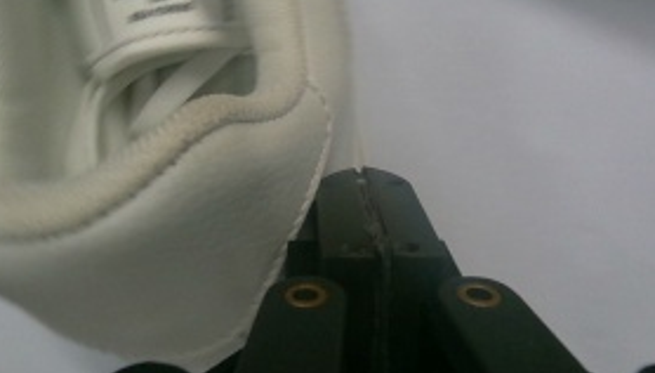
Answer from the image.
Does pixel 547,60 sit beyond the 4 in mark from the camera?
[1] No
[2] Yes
2
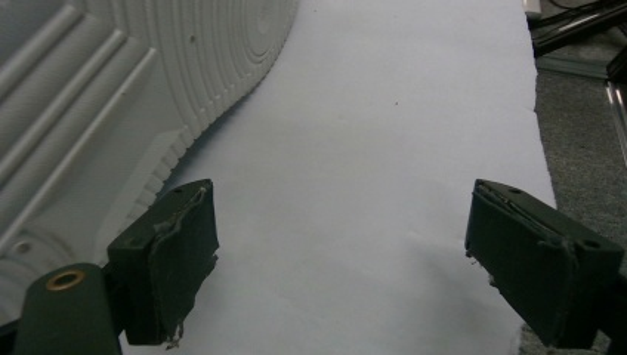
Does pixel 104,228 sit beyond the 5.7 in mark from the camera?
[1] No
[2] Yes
1
